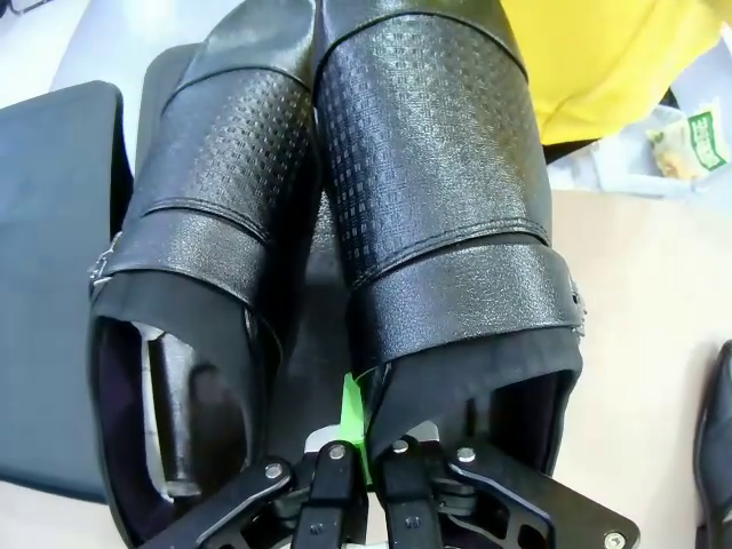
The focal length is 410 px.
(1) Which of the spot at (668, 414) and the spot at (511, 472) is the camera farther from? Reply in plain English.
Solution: The spot at (668, 414) is the farther one.
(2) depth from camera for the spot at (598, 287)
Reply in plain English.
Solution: Somewhere near 31.8cm.
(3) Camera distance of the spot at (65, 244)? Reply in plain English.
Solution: 18.6cm from the camera.
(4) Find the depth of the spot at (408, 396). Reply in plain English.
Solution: The depth is 9.9cm.
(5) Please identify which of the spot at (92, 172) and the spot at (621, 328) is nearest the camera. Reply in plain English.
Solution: The spot at (92, 172) sits closer.
